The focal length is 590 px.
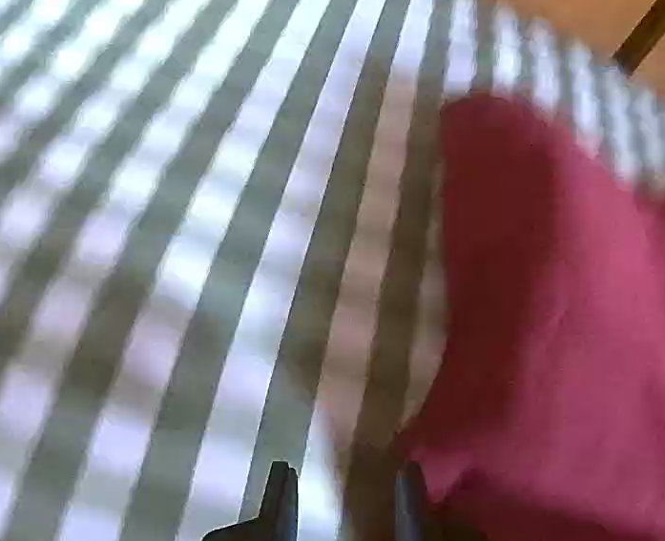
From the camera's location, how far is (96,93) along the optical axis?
0.685 feet

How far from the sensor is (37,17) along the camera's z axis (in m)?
0.222

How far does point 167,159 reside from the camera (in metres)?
0.202

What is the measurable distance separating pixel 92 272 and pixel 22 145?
6.0 centimetres

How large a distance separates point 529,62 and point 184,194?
24.5 cm

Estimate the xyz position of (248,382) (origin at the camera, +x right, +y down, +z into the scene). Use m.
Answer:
(-0.024, 0.031, 0.164)

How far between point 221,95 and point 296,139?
3.6cm

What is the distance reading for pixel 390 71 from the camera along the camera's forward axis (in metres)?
0.278

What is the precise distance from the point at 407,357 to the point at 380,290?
0.025 metres

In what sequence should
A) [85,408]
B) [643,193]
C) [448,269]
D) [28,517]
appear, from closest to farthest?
1. [28,517]
2. [85,408]
3. [448,269]
4. [643,193]

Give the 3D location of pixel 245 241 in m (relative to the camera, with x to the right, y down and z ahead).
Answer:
(-0.028, -0.010, 0.192)

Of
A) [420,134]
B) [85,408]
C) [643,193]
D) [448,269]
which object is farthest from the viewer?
[643,193]

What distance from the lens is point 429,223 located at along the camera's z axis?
22.5 centimetres

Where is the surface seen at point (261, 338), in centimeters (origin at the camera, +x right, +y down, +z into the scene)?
(-2.1, 2.0, 17.3)

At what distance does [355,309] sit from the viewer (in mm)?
191

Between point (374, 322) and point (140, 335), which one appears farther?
point (374, 322)

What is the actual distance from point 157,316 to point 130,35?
0.140 meters

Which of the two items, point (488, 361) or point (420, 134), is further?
point (420, 134)

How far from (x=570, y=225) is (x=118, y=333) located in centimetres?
14.6

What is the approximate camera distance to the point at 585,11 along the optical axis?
372 millimetres

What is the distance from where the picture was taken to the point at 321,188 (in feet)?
0.711

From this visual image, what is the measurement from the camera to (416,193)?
0.762 ft

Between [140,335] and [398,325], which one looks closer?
[140,335]
